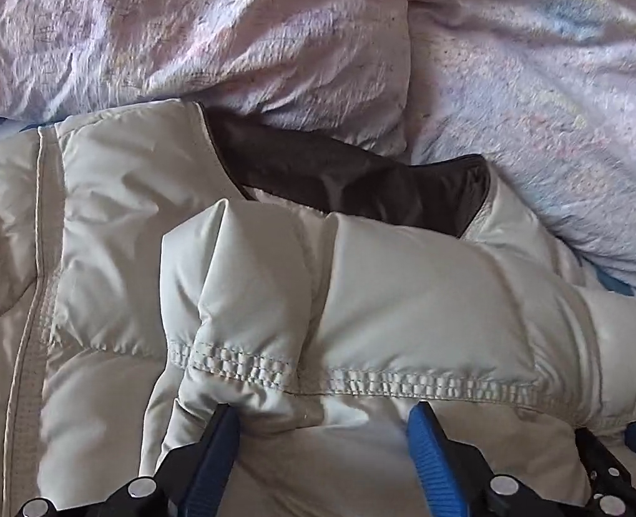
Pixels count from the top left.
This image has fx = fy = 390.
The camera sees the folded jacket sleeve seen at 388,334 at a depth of 12 centimetres.
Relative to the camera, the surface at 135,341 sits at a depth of 12 centimetres.
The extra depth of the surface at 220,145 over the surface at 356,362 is 7 centimetres.
